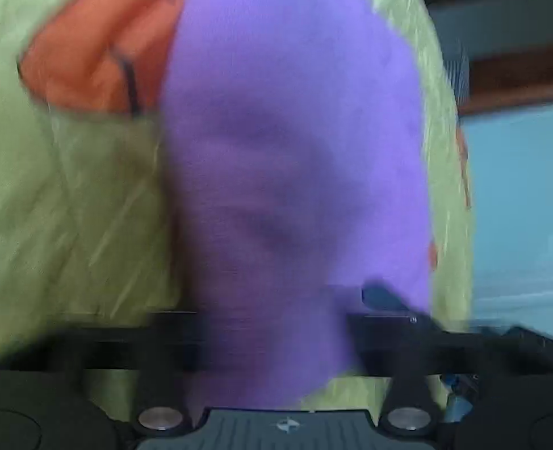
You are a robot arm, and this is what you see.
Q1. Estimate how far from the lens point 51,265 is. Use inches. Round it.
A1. 4 inches

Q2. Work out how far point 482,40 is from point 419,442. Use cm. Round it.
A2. 409 centimetres

